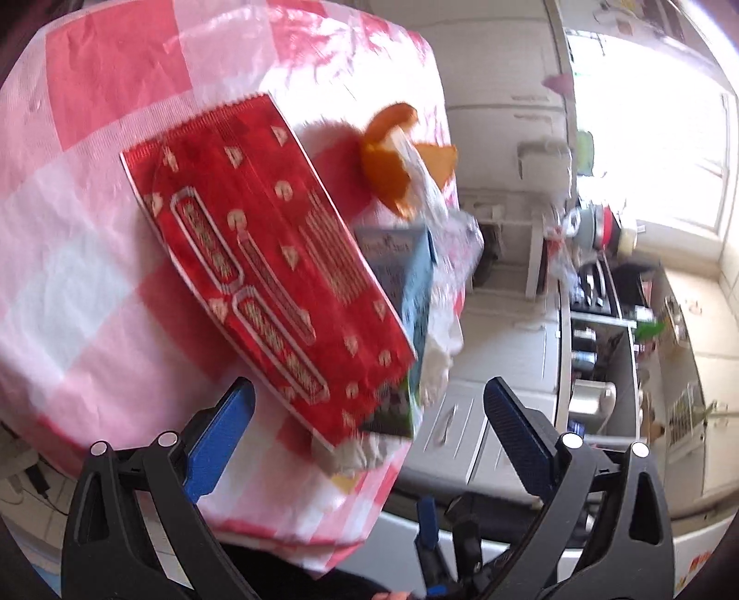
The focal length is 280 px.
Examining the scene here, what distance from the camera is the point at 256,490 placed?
9.4 cm

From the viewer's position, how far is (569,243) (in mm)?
951

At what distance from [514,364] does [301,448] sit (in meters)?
0.941

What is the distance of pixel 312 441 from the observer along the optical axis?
0.410 ft

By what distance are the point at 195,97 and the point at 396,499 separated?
4.608ft

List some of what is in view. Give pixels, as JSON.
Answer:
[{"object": "red wrapper", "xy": [268, 273]}, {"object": "crushed blue carton", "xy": [411, 296]}, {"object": "checked tabletop", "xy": [79, 259]}]

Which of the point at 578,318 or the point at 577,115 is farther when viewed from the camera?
the point at 578,318

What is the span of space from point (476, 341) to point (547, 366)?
0.287 metres

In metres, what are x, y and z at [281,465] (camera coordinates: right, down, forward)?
(-0.039, 0.075, 0.108)

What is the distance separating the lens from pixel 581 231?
982 millimetres

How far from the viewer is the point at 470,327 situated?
1.064 meters

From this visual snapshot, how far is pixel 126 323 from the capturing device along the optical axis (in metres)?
0.051

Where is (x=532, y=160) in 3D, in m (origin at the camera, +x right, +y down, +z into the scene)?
(0.587, -0.495, 0.802)

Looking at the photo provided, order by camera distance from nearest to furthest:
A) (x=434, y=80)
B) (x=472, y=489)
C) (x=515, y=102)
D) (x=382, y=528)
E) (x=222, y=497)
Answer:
(x=222, y=497)
(x=434, y=80)
(x=382, y=528)
(x=472, y=489)
(x=515, y=102)

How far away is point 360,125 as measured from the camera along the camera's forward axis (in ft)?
0.438

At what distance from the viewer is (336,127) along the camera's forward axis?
0.382 feet

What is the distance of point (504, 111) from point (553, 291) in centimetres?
77.0

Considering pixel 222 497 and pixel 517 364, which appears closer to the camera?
pixel 222 497
